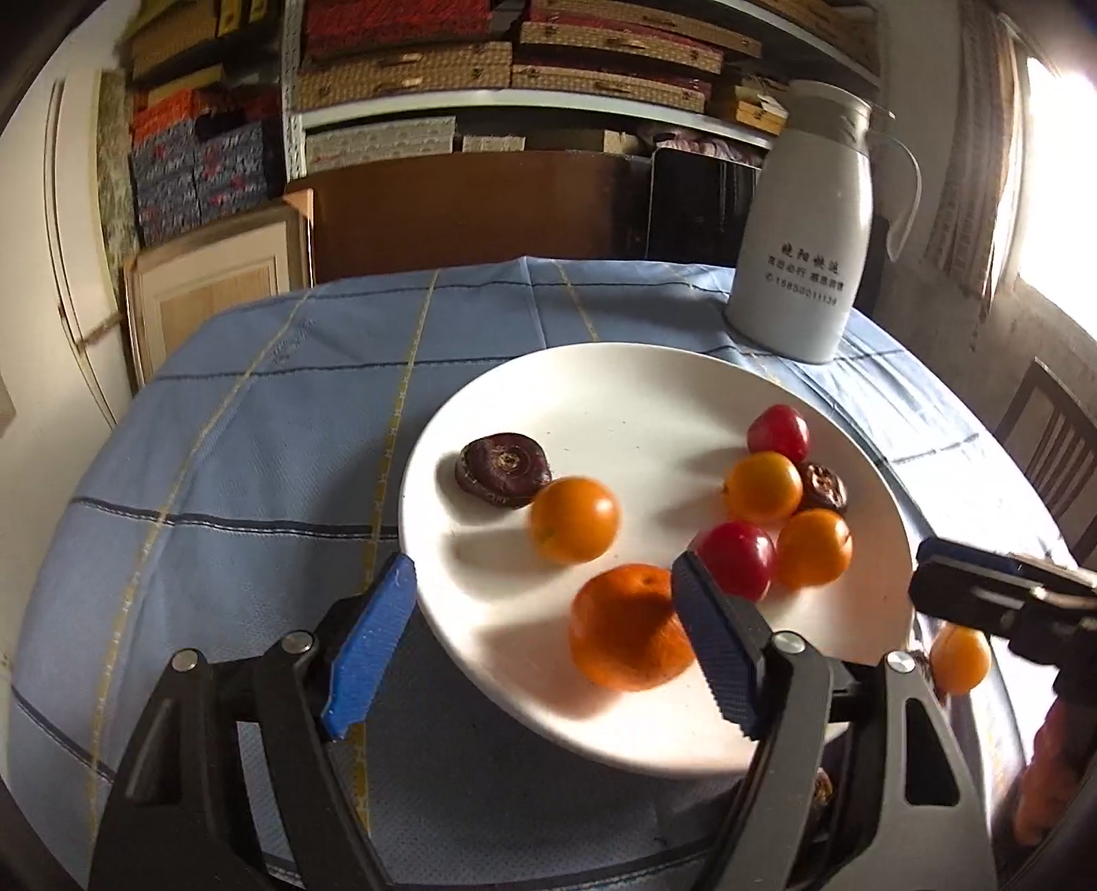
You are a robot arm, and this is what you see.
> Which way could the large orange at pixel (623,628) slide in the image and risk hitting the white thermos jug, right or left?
Right.
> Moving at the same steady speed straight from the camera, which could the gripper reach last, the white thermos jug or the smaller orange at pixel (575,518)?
The white thermos jug.
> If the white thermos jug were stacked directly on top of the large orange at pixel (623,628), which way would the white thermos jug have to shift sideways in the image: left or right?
Left.
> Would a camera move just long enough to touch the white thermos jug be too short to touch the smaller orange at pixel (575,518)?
No.
